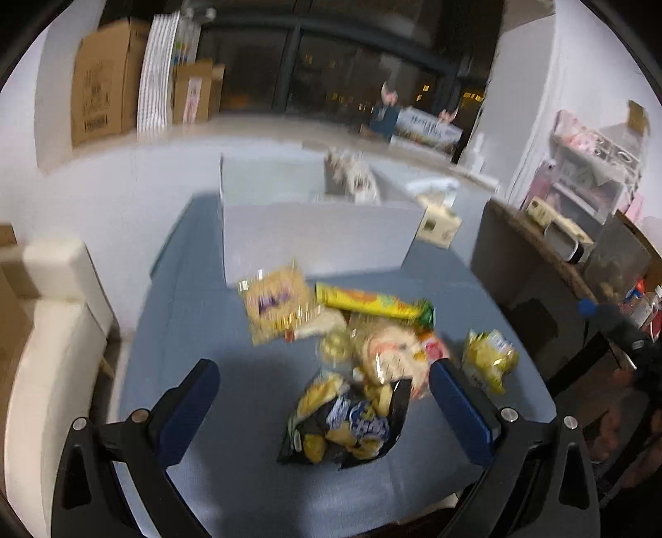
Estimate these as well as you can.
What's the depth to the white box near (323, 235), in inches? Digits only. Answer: 12.3
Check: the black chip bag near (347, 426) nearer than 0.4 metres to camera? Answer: yes
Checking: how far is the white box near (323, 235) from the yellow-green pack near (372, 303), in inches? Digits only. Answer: 4.1
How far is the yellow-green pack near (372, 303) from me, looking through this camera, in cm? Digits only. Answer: 29.2
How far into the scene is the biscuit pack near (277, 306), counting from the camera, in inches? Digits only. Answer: 10.8
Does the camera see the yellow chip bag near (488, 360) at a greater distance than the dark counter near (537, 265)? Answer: no
